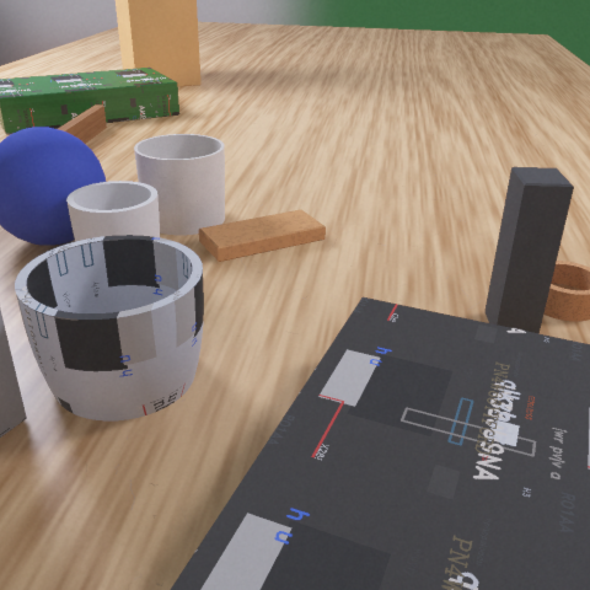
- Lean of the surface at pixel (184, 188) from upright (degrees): 2
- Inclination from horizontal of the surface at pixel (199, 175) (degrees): 89
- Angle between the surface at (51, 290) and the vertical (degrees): 3
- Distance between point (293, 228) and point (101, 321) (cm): 19
